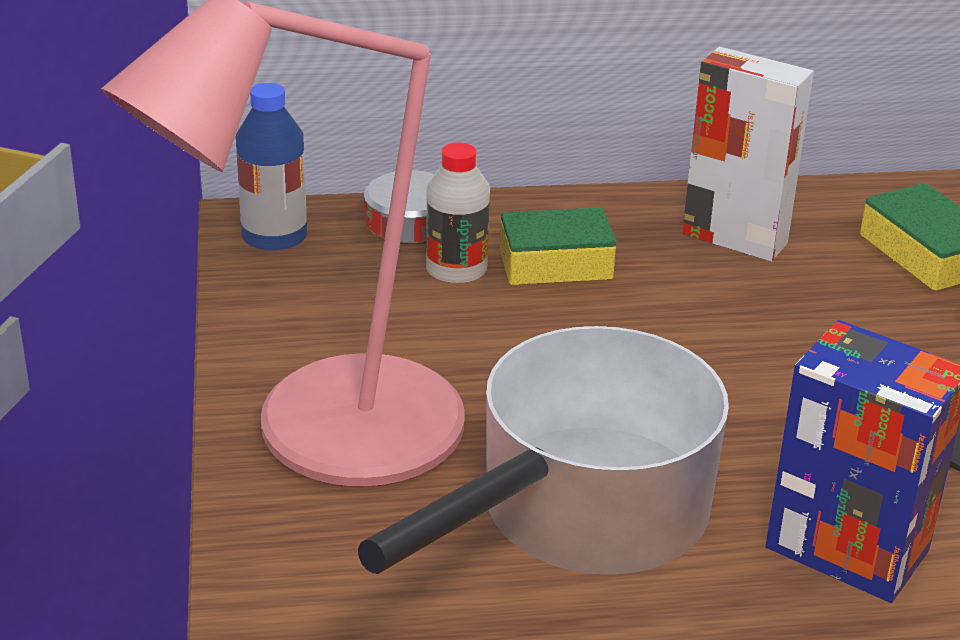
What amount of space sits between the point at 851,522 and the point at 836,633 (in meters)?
0.075

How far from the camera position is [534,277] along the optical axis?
144.9 centimetres

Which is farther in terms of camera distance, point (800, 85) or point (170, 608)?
point (170, 608)

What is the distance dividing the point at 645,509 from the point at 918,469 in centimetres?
18.1

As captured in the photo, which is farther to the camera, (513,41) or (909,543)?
(513,41)

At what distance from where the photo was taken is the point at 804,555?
1.154m

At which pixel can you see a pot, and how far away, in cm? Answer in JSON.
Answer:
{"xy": [594, 423], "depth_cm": 127.5}

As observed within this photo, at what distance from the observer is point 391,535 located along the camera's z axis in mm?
989

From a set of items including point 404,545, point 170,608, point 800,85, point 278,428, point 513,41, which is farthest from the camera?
point 170,608

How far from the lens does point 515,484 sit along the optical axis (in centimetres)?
107.7

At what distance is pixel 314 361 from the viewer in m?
1.348

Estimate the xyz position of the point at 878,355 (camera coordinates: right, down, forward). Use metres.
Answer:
(0.264, 0.024, 1.094)

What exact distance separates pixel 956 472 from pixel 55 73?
2510mm

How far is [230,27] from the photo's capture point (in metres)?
0.993

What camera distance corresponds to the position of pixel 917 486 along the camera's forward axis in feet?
3.512

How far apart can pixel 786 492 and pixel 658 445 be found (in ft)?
0.481

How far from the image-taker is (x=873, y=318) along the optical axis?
1.423 metres

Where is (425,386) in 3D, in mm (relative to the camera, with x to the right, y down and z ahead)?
(-43, 52, 1293)
